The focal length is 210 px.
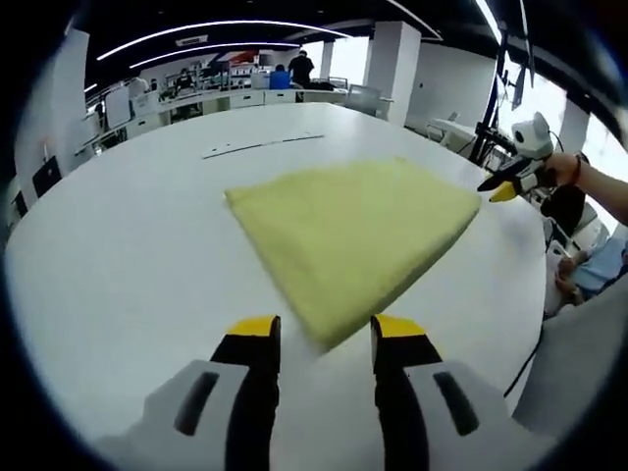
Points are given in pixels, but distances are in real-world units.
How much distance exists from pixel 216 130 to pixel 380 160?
0.47 m

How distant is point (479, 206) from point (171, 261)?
468mm

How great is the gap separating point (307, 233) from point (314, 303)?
0.08 metres

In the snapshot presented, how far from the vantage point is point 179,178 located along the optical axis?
10.92 inches

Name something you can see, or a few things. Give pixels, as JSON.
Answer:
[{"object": "white table", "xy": [128, 255]}]

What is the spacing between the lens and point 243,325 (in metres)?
0.09

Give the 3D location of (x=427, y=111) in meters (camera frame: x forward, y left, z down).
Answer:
(3.995, -2.545, -2.902)

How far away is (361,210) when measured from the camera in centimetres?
24.4

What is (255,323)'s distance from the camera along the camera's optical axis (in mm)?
95

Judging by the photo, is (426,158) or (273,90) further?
(273,90)

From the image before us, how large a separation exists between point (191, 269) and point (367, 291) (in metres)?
0.16

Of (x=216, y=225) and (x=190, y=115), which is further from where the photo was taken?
(x=190, y=115)

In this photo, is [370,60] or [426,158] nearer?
[426,158]

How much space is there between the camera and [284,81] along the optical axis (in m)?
2.04

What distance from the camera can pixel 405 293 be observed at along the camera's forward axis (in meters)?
0.16

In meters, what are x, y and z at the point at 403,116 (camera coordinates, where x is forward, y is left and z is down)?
(4.050, -1.878, -2.653)

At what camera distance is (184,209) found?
0.716 feet

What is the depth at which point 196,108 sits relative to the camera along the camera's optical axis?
3.39 m
